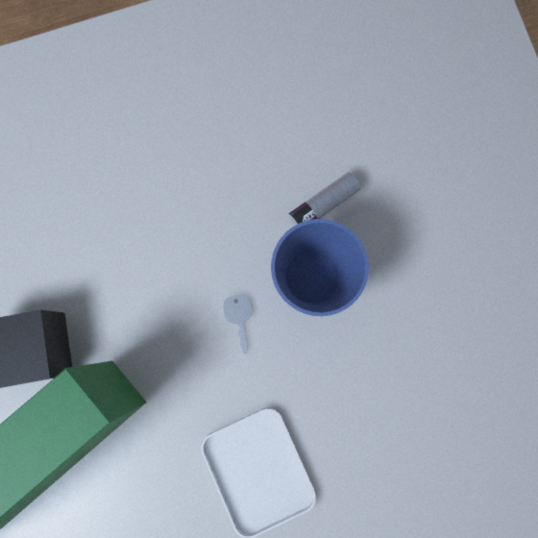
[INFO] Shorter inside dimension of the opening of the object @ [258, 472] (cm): 7.5
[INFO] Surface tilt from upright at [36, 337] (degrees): 90
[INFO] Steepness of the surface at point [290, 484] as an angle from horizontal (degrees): 0
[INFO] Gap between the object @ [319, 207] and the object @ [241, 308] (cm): 8.0
